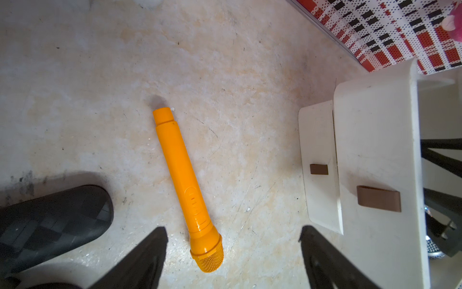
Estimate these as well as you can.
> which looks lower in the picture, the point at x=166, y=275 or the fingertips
The point at x=166, y=275
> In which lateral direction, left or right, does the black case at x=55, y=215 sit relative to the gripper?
left
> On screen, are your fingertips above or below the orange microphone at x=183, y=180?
Below
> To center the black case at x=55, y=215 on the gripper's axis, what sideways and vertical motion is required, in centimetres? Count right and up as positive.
-18.1, -4.8
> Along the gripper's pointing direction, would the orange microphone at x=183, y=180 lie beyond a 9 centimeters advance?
Yep
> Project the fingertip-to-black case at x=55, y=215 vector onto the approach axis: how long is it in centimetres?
5.4
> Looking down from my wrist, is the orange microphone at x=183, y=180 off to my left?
Yep
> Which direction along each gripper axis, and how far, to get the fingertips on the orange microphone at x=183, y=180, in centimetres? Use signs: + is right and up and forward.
-7.1, -6.0, 12.0
